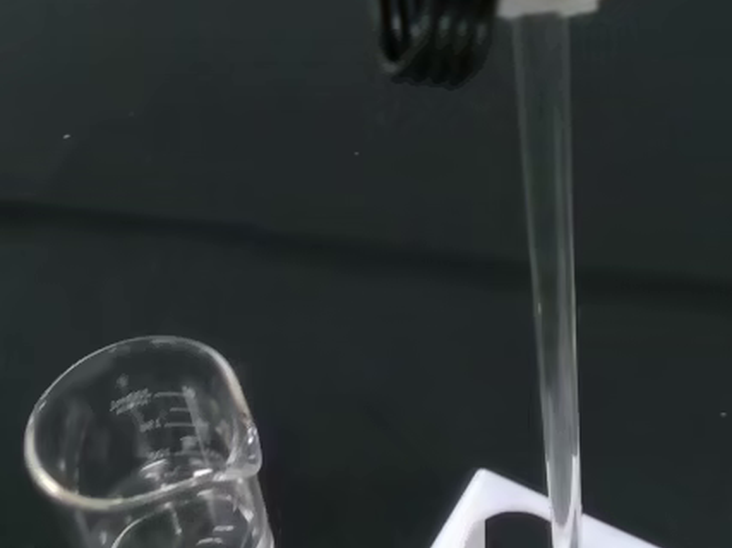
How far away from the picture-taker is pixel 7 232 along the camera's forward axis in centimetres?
55.7

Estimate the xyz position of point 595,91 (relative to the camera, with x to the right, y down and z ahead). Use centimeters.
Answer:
(13.4, -10.7, 60.7)

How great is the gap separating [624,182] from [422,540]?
0.770 ft

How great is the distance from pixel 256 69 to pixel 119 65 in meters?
0.091

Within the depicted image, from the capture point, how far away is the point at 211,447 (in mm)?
386

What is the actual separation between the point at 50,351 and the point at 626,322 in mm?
265

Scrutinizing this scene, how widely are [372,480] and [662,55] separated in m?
0.343

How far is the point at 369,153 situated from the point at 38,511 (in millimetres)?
260

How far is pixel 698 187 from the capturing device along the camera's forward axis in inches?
21.23

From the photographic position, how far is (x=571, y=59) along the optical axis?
2.075ft

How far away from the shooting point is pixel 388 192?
1.825 ft

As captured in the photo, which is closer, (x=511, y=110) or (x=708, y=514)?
(x=708, y=514)

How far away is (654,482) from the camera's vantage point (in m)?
0.417

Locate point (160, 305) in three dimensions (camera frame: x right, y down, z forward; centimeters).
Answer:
(-9.9, 1.5, 50.8)

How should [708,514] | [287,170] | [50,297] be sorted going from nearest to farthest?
[708,514], [50,297], [287,170]

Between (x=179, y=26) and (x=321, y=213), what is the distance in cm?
22.5

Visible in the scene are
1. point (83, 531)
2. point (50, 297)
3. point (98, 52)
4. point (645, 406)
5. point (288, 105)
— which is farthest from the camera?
point (98, 52)

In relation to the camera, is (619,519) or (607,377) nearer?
(619,519)

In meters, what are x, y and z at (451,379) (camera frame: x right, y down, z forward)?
(0.038, 0.046, 0.462)

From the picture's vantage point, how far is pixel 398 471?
430 mm

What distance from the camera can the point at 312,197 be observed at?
0.557 metres

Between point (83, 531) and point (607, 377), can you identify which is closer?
point (83, 531)

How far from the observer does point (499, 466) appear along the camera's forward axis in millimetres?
427
